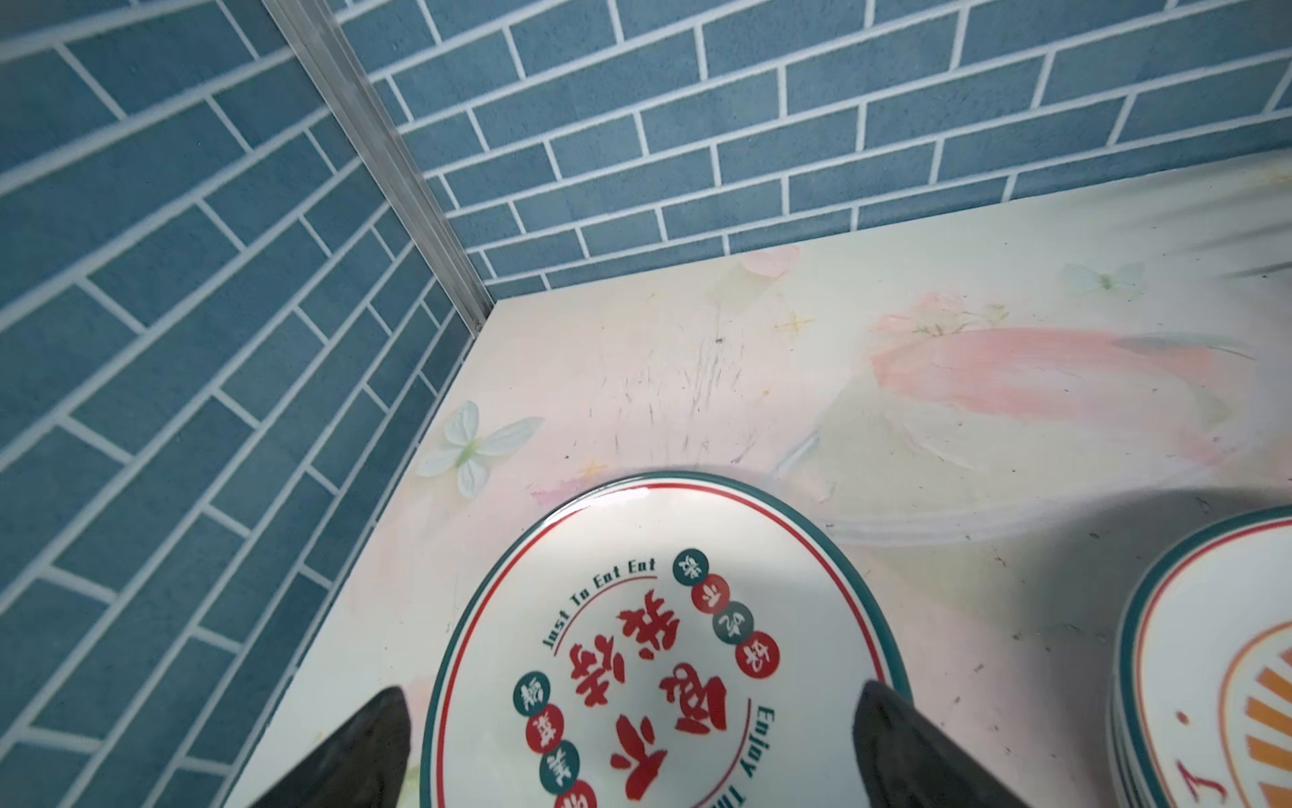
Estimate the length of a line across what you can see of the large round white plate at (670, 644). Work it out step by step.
Physical size ≈ 19.8 cm
Edge pixels: (451, 640), (892, 640)
Size in pixels = 892 − 451 = 441 px
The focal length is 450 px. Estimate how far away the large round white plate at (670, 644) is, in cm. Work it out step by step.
Distance from the camera = focal length × physical size ÷ size in pixels = 450 × 19.8 ÷ 441 = 20.2 cm
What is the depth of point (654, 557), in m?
0.24
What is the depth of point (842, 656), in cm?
18.1
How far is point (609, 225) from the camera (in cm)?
49.0
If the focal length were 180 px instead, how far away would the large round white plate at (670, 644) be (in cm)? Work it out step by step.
Distance from the camera = focal length × physical size ÷ size in pixels = 180 × 19.8 ÷ 441 = 8.1 cm
